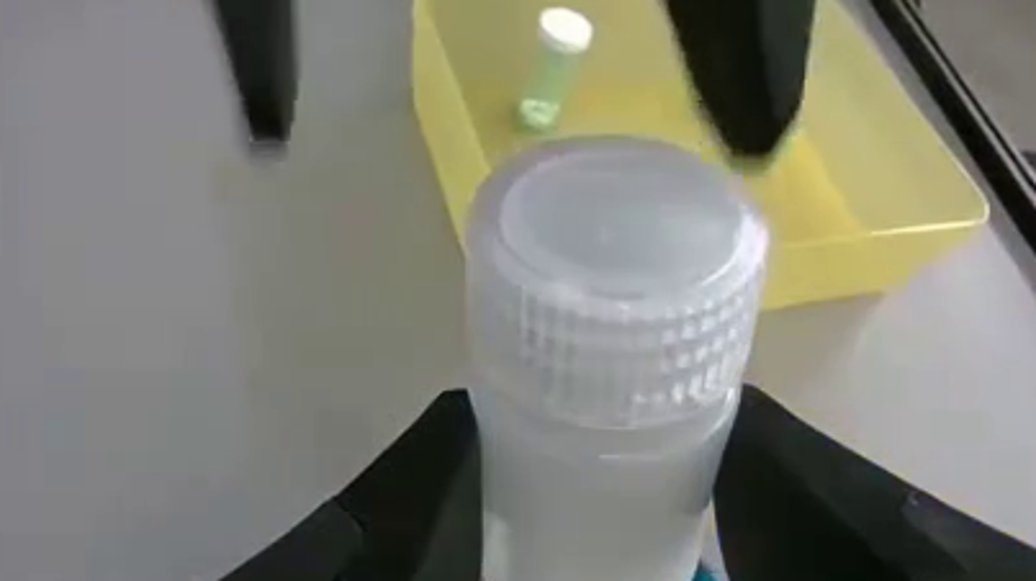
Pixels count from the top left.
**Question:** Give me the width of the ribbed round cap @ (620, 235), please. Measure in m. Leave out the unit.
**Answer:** 0.029

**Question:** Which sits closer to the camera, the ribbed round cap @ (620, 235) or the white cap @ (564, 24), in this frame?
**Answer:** ribbed round cap

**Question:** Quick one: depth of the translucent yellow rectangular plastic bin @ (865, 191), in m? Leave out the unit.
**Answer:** 0.456

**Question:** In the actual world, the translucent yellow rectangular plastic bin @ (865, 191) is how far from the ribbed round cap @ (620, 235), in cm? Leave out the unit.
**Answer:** 41.3

